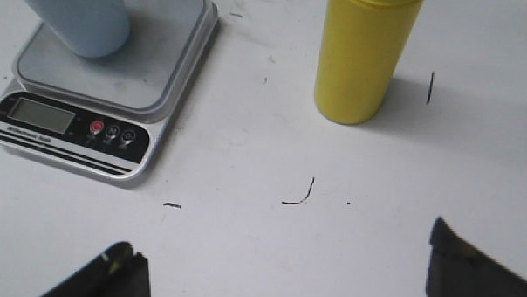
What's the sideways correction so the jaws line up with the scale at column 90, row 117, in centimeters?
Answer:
16.5 cm left
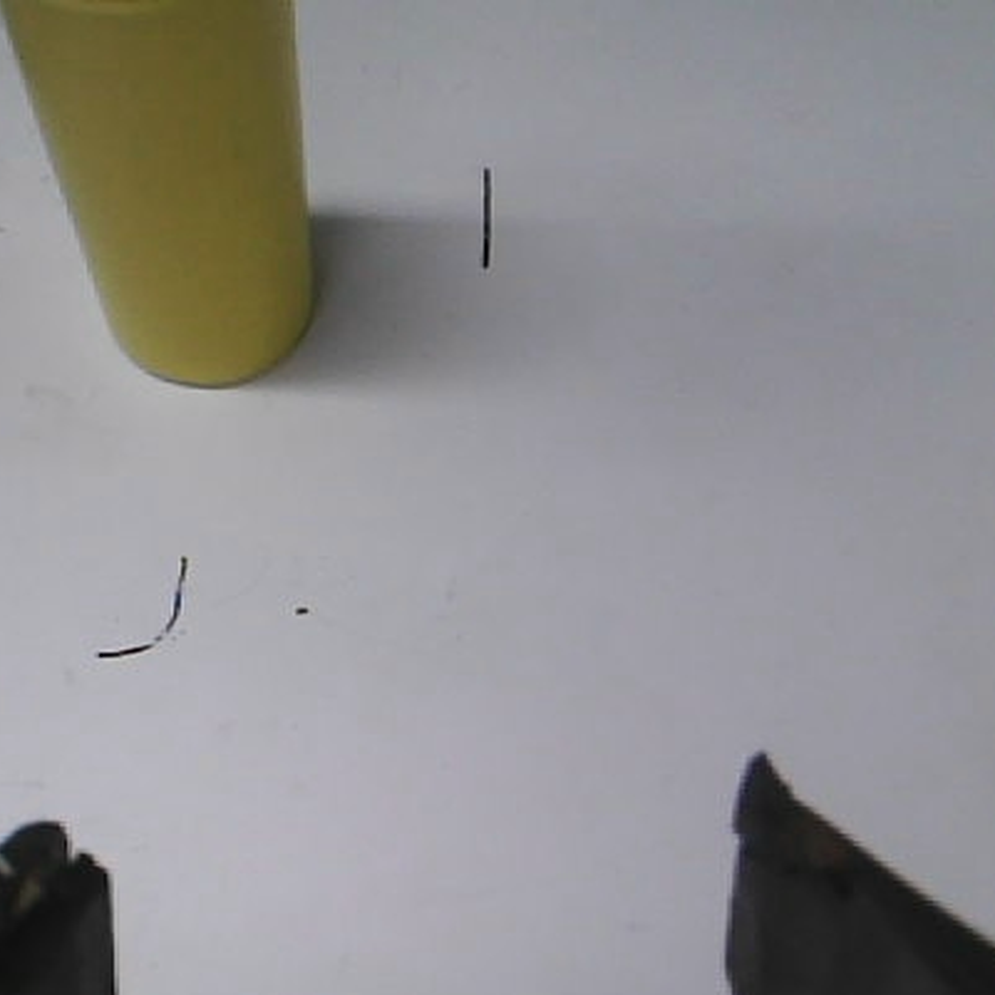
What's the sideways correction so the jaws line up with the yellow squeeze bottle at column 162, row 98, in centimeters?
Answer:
5.3 cm left
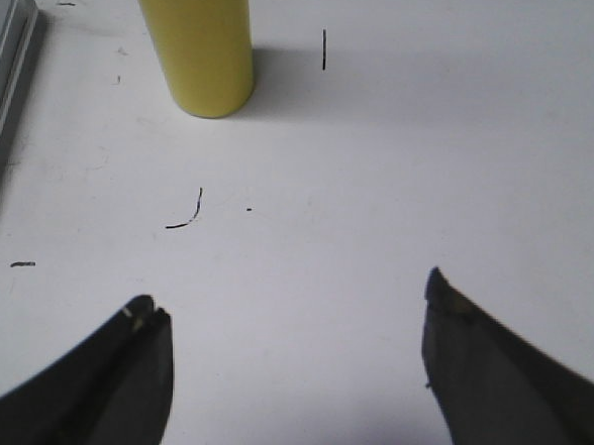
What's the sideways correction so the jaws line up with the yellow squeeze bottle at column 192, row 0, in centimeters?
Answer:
5.3 cm left
